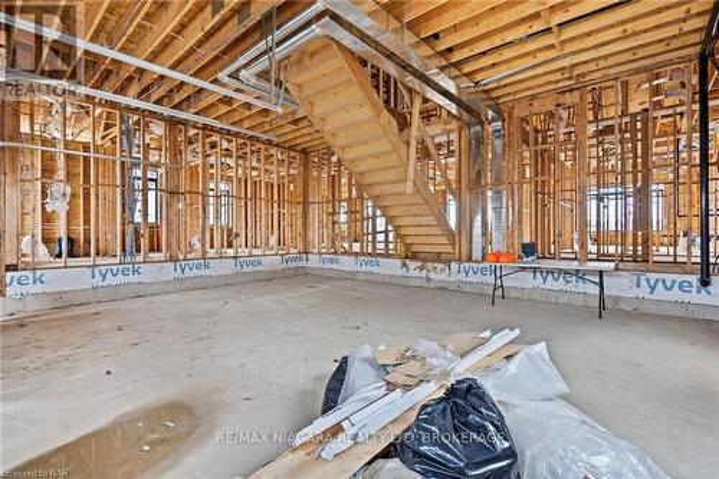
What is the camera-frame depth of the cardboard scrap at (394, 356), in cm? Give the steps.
Edges: (374, 357), (409, 355)
True span across the line of sight ≈ 22.3 cm
Apparent span = √((409 − 374)² + (357 − 355)²) = 35 px
Focal length ≈ 370 px
Distance = focal length × true span / apparent span = 370 × 22.3 / 35 = 235.7 cm
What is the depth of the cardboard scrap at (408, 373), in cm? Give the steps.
Edges: (387, 382), (425, 364)
True span across the line of sight ≈ 23.9 cm
Apparent span = √((425 − 387)² + (382 − 364)²) = 42 px
Distance = focal length × true span / apparent span = 370 × 23.9 / 42 = 210.5 cm
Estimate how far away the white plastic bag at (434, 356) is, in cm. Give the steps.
Edges: (414, 345), (452, 367)
True span across the line of sight ≈ 28.6 cm
Apparent span = √((452 − 414)² + (367 − 345)²) = 44 px
Distance = focal length × true span / apparent span = 370 × 28.6 / 44 = 240.5 cm
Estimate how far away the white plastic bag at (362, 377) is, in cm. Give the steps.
Edges: (337, 401), (386, 372)
True span across the line of sight ≈ 31.4 cm
Apparent span = √((386 − 337)² + (401 − 372)²) = 57 px
Distance = focal length × true span / apparent span = 370 × 31.4 / 57 = 203.8 cm
